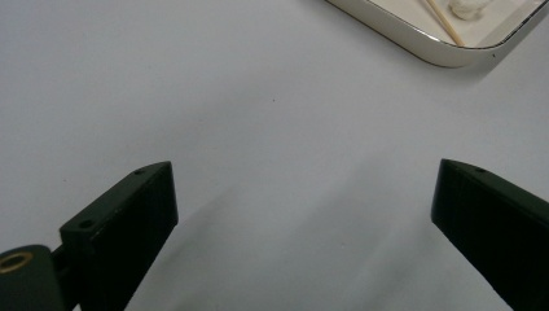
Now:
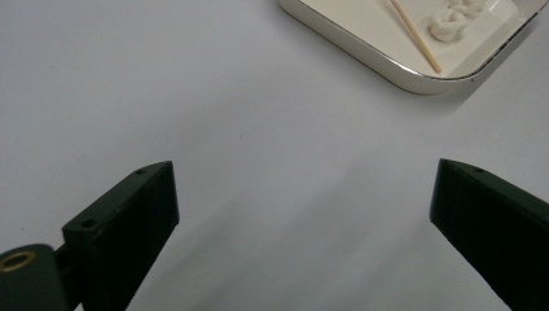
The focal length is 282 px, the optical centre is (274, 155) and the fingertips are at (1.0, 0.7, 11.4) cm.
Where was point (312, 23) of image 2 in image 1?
[338, 0]
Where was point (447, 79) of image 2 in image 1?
[472, 48]
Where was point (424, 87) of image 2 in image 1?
[448, 59]
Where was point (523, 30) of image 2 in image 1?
[543, 8]
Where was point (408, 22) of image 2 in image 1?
[431, 2]
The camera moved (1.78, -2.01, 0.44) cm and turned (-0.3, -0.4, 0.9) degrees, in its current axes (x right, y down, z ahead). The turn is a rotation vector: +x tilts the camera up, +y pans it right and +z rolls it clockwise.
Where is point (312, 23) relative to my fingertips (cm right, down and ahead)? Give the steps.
Match in image 1: (338, 0)
Lens distortion: small
With the camera's turn undone = (338, 0) rotated by (0.3, 0.4, -0.9) degrees = (338, -3)
Disparity in x = 338 - 312 = 26 px
Pixels from centre = 338 - 274 = 64 px
Depth = (focal length * move right - pixels from centre * move ahead) / disparity = (282 * 1.78 - 64 * 0.44) / 26 = (501.96 - 28.16) / 26 = 473.8 / 26 = 18.2 cm
Right of the camera = (x - centre x) * depth / focal length = (312 - 274) * 18.2 / 282 = 2.5 cm
Down from the camera = (y - centre y) * depth / focal length = (23 - 155) * 18.2 / 282 = -8.5 cm
From the fingertips = (right, down, depth) - fingertips = (2.5, -8.5, 18.2) - (1.0, 0.7, 11.4) = (1.5, -9.2, 6.8) cm
Between the fingers? no
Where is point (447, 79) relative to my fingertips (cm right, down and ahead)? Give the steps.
Match in image 1: (472, 48)
Lens distortion: small
With the camera's turn undone = (472, 48) rotated by (0.3, 0.4, -0.9) degrees = (474, 43)
Disparity in y = 43 - 79 = -36 px
Pixels from centre = 43 - 155 = -112 px
Depth = (focal length * move down - pixels from centre * move ahead) / disparity = (282 * (-2.01) - (-112) * 0.44) / (-36) = (-566.82 - (-49.28)) / (-36) = -517.54 / (-36) = 14.4 cm
Right of the camera = (x - centre x) * depth / focal length = (447 - 274) * 14.4 / 282 = 8.8 cm
Down from the camera = (y - centre y) * depth / focal length = (79 - 155) * 14.4 / 282 = -3.9 cm
From the fingertips = (right, down, depth) - fingertips = (8.8, -3.9, 14.4) - (1.0, 0.7, 11.4) = (7.8, -4.6, 3.0) cm
Between the fingers? no
